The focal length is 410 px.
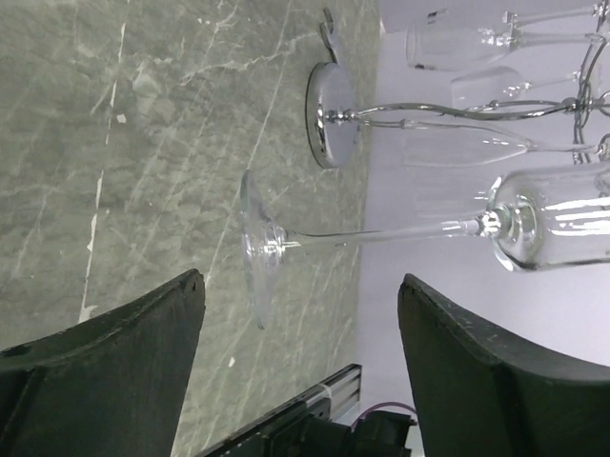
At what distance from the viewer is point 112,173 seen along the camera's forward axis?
0.266 metres

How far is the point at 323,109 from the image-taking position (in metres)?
0.540

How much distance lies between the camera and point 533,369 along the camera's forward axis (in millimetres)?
64

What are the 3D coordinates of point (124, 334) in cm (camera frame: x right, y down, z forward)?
(-3.9, 2.3, 8.9)

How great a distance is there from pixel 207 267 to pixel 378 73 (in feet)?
2.256

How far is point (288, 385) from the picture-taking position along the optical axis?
0.522 metres

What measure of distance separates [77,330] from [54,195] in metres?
0.170

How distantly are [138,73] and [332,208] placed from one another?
39.7cm

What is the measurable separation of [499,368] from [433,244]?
0.761 m

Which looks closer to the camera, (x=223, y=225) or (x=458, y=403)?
(x=458, y=403)

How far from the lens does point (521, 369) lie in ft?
0.208

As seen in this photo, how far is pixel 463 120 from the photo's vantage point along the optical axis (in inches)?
20.24

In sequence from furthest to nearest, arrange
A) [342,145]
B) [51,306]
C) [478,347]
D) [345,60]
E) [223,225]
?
1. [345,60]
2. [342,145]
3. [223,225]
4. [51,306]
5. [478,347]

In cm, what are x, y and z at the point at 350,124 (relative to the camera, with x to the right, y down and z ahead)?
(6.8, -15.5, 60.9)

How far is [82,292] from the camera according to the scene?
250mm

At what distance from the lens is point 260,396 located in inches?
18.01

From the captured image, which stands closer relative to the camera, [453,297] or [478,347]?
[478,347]
